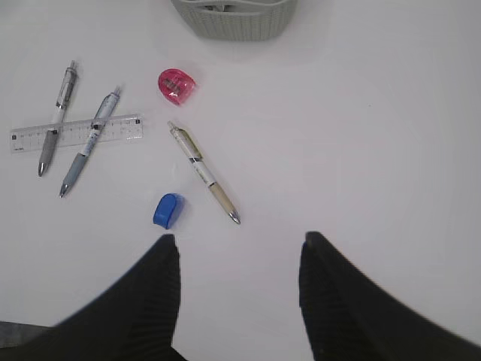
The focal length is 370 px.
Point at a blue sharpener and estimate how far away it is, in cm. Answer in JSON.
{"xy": [170, 204], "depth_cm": 39.5}
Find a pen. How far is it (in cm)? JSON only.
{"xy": [181, 135], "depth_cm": 43.7}
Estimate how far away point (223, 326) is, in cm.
40.1
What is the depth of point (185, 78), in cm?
44.5
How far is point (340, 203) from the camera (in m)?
0.418
